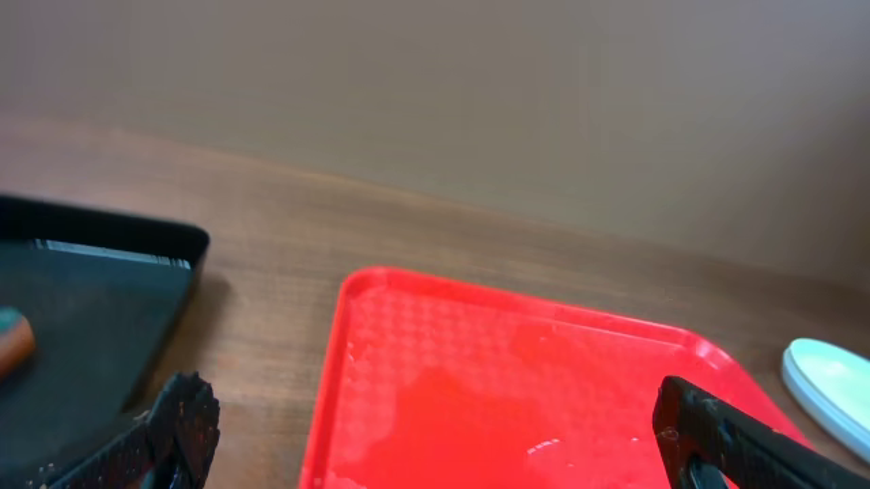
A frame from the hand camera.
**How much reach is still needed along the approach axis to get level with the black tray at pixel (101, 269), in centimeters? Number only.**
21.2

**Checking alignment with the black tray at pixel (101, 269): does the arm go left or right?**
left

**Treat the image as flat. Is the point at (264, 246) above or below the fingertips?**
above

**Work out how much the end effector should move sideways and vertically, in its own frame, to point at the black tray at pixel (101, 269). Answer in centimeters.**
24.8 left; 8.7 down

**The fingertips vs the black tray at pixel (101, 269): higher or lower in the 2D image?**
lower

